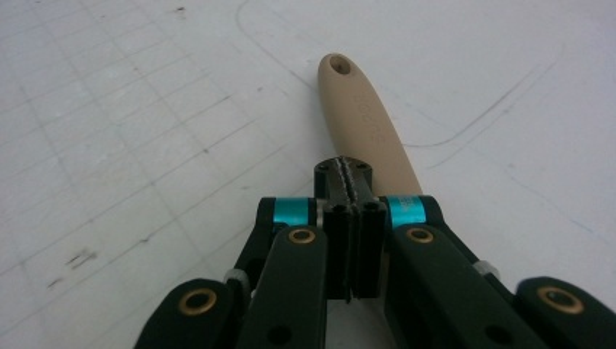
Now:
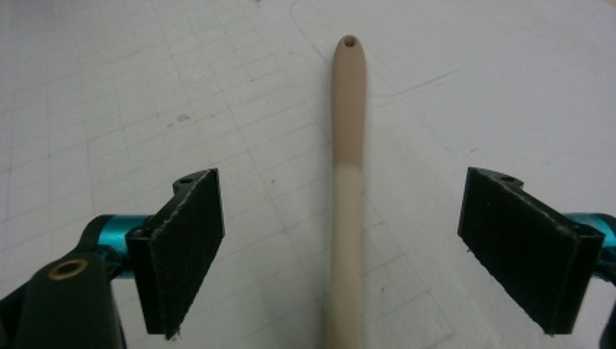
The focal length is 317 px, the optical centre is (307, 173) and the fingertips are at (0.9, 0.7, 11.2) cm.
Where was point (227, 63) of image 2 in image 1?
[151, 124]
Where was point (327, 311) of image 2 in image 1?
out of view
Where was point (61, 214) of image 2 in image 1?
out of view
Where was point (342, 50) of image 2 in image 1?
[334, 78]
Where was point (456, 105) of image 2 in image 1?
[549, 141]
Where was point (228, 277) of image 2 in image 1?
out of view
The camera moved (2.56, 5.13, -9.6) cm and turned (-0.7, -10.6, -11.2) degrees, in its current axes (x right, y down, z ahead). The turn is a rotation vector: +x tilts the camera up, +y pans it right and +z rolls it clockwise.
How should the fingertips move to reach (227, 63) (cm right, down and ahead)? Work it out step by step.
In image 1: (151, 124)
Lens distortion: small
Without the rotation = (151, 124) rotated by (0.7, 10.6, 11.2) degrees = (230, 101)
Disparity in y = 101 - 63 = 38 px
Pixels from centre = 101 - 173 = -72 px
Depth = (focal length · move down - pixels from centre · move ahead) / disparity = (317 · 5.13 - (-72) · (-9.6)) / 38 = (1626.21 - 691.2) / 38 = 935.01 / 38 = 24.6 cm
Right of the camera = (x - centre x) · depth / focal length = (227 - 307) · 24.6 / 317 = -6.2 cm
Down from the camera = (y - centre y) · depth / focal length = (63 - 173) · 24.6 / 317 = -8.5 cm
From the fingertips = (right, down, depth) - fingertips = (-6.2, -8.5, 24.6) - (0.9, 0.7, 11.2) = (-7.1, -9.2, 13.4) cm
Between the fingers? no
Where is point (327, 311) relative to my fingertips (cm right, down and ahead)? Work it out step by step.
In image 1: out of view, so can't triangulate
Estimated depth ≈ 14.3 cm
Right of the camera = (x - centre x) · depth / focal length = (327 - 307) · 14.3 / 317 = 0.9 cm
Down from the camera = (y - centre y) · depth / focal length = (311 - 173) · 14.3 / 317 = 6.2 cm
From the fingertips = (right, down, depth) - fingertips = (0.9, 6.2, 14.3) - (0.9, 0.7, 11.2) = (0.0, 5.5, 3.1) cm
Between the fingers? no
